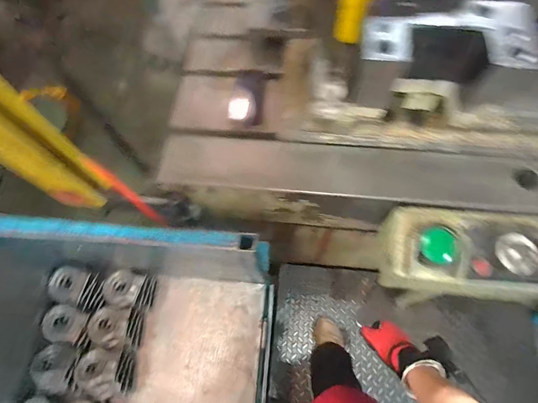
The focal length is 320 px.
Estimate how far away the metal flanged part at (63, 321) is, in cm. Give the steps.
Edges: (41, 323), (85, 323)
Real size ≈ 12.2 cm
Size in pixels = 85 - 41 = 44 px
Depth = focal length * real size / size in pixels = 320 * 12.2 / 44 = 88.7 cm
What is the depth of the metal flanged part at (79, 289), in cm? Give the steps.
Edges: (46, 289), (101, 289)
Real size ≈ 15.8 cm
Size in pixels = 101 - 46 = 55 px
Depth = focal length * real size / size in pixels = 320 * 15.8 / 55 = 91.9 cm
